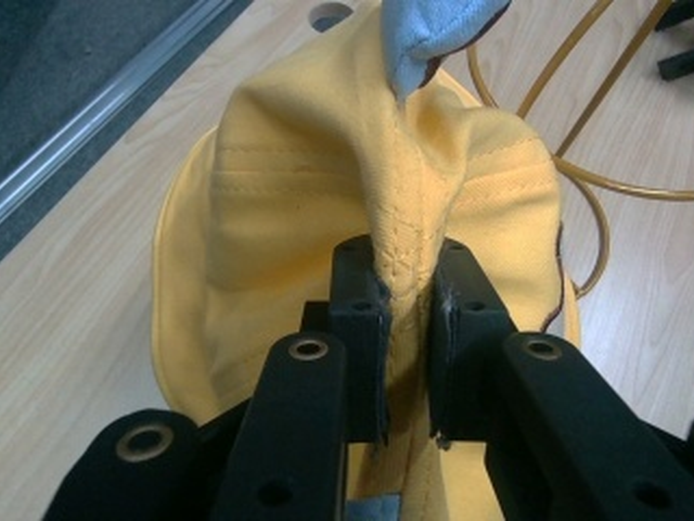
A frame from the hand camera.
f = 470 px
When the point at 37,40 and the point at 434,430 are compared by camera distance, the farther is the point at 37,40.
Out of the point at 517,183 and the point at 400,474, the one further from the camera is the point at 517,183.
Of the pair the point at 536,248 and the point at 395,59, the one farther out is the point at 536,248.
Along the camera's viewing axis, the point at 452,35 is nine centimetres out.
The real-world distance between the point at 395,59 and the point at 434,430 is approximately seven centimetres.
